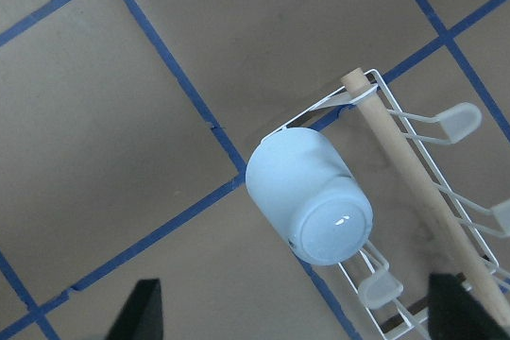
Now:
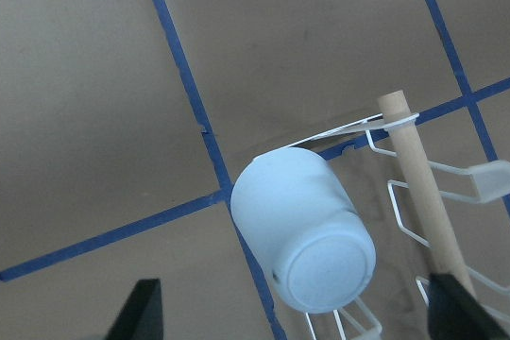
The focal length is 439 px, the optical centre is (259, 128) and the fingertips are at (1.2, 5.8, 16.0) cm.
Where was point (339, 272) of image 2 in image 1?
[343, 228]
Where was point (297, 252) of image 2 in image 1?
[303, 220]
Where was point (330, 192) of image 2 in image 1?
[322, 162]
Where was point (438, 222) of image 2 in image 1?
[412, 170]
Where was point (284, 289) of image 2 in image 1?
[301, 251]
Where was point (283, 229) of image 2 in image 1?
[288, 205]
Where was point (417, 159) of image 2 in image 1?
[384, 122]
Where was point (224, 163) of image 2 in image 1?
[236, 150]
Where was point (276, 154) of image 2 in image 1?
[275, 137]
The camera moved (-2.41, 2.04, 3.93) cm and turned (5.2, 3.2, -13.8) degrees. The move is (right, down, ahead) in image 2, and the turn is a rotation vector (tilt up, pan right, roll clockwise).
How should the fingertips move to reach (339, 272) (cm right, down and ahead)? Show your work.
Same point in image 1: (343, 228)
Lens distortion: small
Without the rotation = (343, 228) rotated by (-5.2, -3.2, 13.8) degrees = (288, 284)
Shift in x = 288 - 339 = -51 px
Pixels from centre = 288 - 259 = 29 px
Depth = (focal length * move right - pixels from centre * move ahead) / shift = (439 * (-2.41) - 29 * 3.93) / (-51) = (-1057.99 - 113.97) / (-51) = -1171.96 / (-51) = 23.0 cm
Right of the camera = (x - centre x) * depth / focal length = (339 - 259) * 23.0 / 439 = 4.2 cm
Down from the camera = (y - centre y) * depth / focal length = (272 - 128) * 23.0 / 439 = 7.5 cm
Offset = (right, down, depth) - fingertips = (4.2, 7.5, 23.0) - (1.2, 5.8, 16.0) = (3.0, 1.7, 7.0) cm
Would the fingertips close on that exact spot? no
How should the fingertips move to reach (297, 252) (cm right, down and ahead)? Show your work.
Same point in image 1: (303, 220)
Lens distortion: small
Without the rotation = (303, 220) rotated by (-5.2, -3.2, 13.8) degrees = (251, 267)
Shift in x = 251 - 297 = -46 px
Pixels from centre = 251 - 259 = -8 px
Depth = (focal length * move right - pixels from centre * move ahead) / shift = (439 * (-2.41) - (-8) * 3.93) / (-46) = (-1057.99 - (-31.44)) / (-46) = -1026.55 / (-46) = 22.3 cm
Right of the camera = (x - centre x) * depth / focal length = (297 - 259) * 22.3 / 439 = 1.9 cm
Down from the camera = (y - centre y) * depth / focal length = (252 - 128) * 22.3 / 439 = 6.3 cm
Offset = (right, down, depth) - fingertips = (1.9, 6.3, 22.3) - (1.2, 5.8, 16.0) = (0.7, 0.5, 6.3) cm
Would the fingertips close on that exact spot? no
